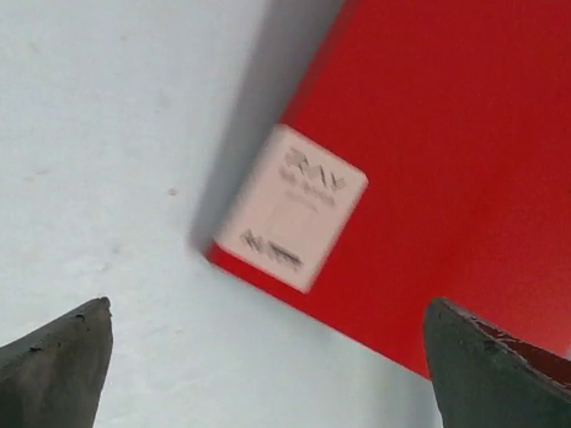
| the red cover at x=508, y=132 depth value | 33.1 centimeters |
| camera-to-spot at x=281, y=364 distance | 38.8 centimeters |
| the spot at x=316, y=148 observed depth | 32.2 centimeters |
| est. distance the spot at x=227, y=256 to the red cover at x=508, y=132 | 18.9 centimeters |
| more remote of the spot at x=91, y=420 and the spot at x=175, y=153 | the spot at x=175, y=153 |
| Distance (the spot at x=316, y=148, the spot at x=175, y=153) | 8.4 centimeters |
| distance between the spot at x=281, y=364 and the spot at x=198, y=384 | 7.3 centimeters |
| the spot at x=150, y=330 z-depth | 30.9 centimeters |
